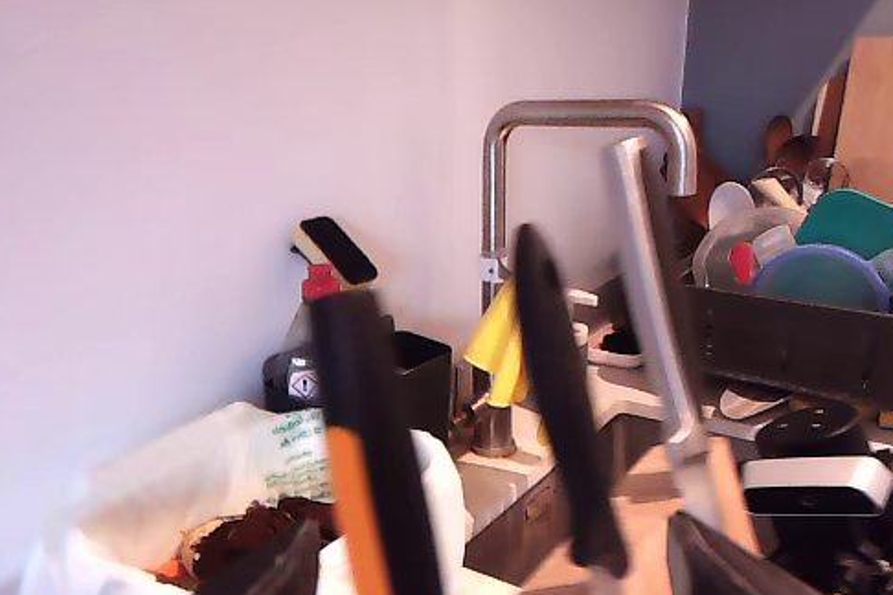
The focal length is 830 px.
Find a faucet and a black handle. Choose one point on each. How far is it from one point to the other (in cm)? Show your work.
Faucet: pixel (526, 112), depth ≈ 78.2 cm
Black handle: pixel (550, 349), depth ≈ 26.4 cm
Gap across the image ≈ 23.6 cm
Depth gap = 78.2 - 26.4 = 51.8 cm
Distance = sqrt(gap across the image^2 + depth gap^2) = sqrt(23.6^2 + 51.8^2) = 56.9 cm
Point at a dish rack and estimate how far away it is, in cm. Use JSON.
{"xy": [864, 359], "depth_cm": 92.4}
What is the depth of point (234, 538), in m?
0.516
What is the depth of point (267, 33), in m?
0.631
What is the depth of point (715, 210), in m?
1.236
